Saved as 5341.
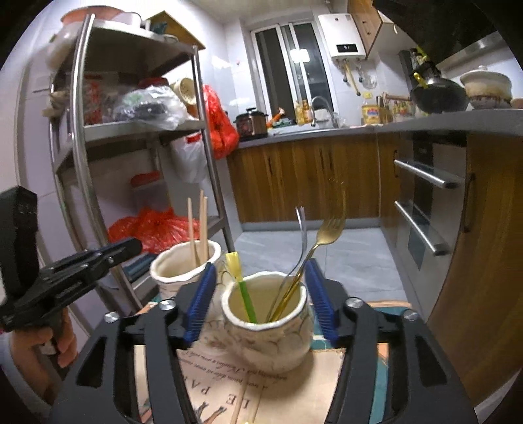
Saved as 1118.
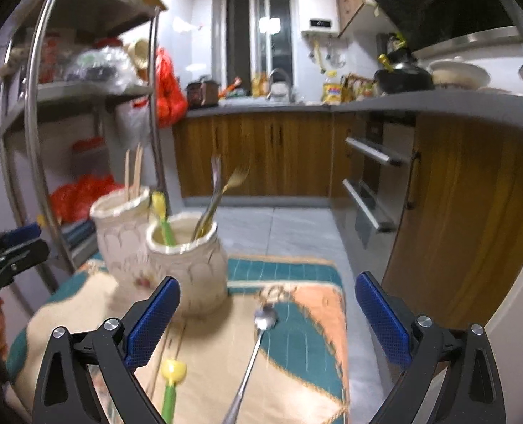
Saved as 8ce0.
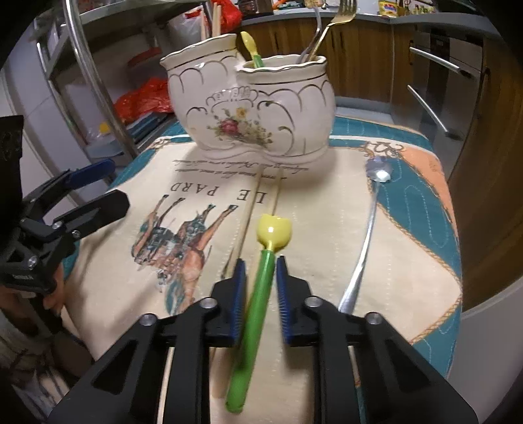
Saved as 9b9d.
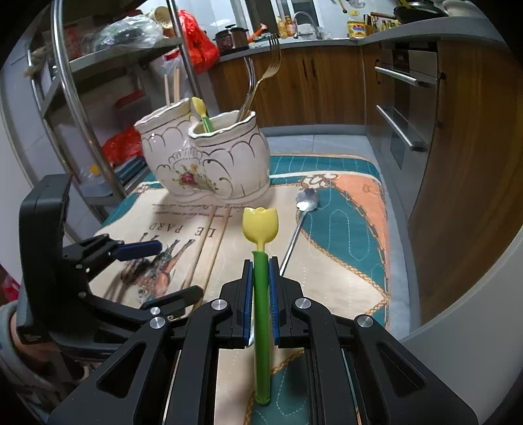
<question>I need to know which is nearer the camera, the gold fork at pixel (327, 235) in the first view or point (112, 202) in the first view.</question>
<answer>gold fork at pixel (327, 235) in the first view</answer>
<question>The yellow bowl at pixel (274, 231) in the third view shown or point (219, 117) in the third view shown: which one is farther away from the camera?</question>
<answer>point (219, 117) in the third view shown</answer>
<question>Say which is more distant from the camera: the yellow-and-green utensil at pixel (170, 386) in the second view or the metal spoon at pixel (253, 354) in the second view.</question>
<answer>metal spoon</answer>
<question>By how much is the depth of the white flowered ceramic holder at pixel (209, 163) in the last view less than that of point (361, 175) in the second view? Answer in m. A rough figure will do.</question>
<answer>0.66</answer>
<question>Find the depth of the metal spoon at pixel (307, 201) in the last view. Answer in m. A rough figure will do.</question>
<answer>0.22</answer>
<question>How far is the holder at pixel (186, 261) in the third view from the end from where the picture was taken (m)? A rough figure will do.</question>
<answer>0.20</answer>
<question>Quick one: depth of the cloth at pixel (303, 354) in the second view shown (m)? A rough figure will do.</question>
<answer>0.18</answer>
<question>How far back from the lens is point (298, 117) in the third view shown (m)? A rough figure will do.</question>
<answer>0.14</answer>
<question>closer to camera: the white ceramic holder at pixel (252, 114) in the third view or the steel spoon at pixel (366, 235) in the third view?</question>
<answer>steel spoon</answer>
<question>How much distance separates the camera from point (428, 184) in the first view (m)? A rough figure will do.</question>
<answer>0.52</answer>
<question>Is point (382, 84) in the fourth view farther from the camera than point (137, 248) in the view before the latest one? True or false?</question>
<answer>true</answer>
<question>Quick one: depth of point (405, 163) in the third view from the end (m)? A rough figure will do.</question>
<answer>0.48</answer>
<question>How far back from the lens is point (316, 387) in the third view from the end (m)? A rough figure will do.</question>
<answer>0.14</answer>
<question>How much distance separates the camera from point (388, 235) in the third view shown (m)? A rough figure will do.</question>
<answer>0.13</answer>
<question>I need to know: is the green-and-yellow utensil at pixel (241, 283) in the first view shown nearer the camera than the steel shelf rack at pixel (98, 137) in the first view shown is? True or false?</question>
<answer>true</answer>
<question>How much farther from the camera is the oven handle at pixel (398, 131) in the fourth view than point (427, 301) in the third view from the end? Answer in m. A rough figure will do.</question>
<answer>0.20</answer>
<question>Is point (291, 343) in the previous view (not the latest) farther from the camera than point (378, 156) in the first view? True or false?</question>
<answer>false</answer>
